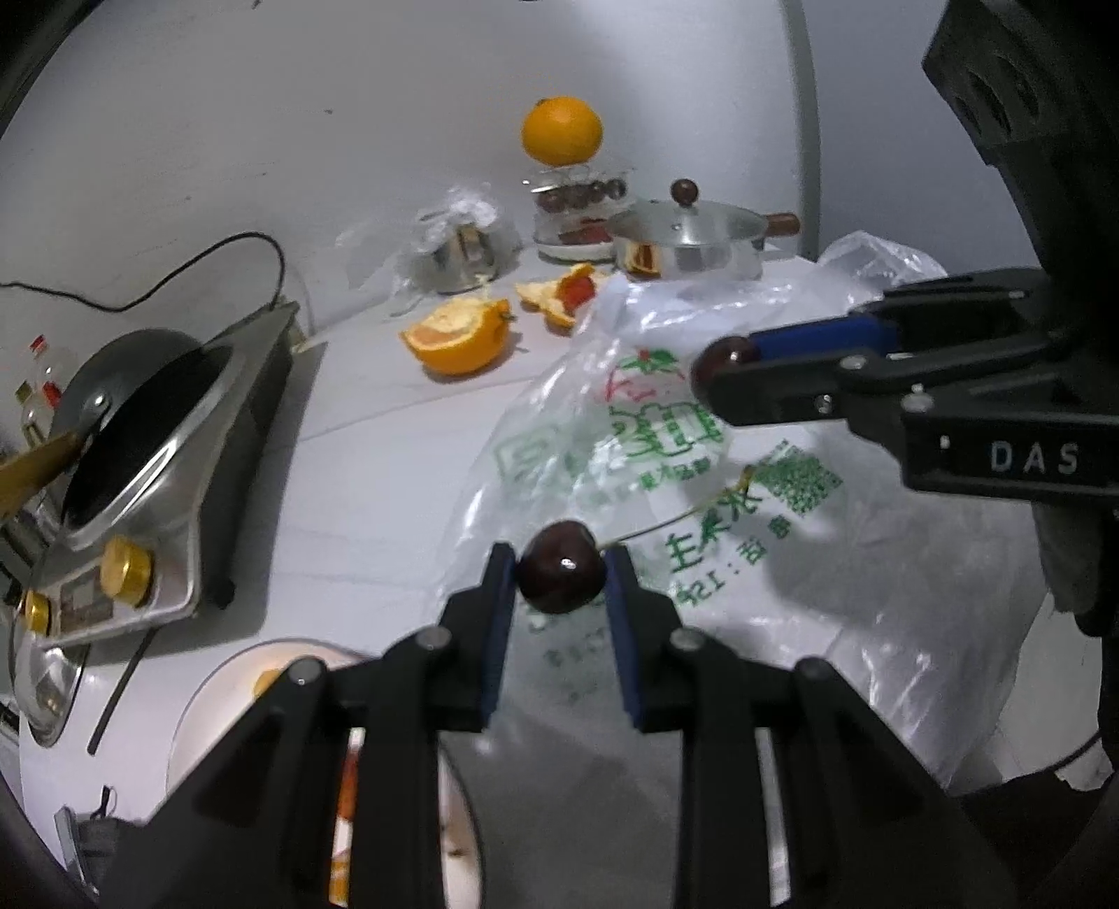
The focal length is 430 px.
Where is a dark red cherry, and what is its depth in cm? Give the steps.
Pixel: (561, 569)
Endpoints: (520, 591), (597, 547)
Size in pixels = sqrt((597 - 520)^2 + (591 - 547)^2) = 89 px
True size ≈ 2.4 cm
Distance = focal length * true size / size in pixels = 430 * 2.4 / 89 = 11.6 cm
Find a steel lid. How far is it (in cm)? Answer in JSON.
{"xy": [682, 222], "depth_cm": 35.1}
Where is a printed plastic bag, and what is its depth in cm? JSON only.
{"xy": [857, 535], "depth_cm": 18.1}
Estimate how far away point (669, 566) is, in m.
0.196
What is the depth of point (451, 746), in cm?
14.8
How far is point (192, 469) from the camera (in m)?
0.204
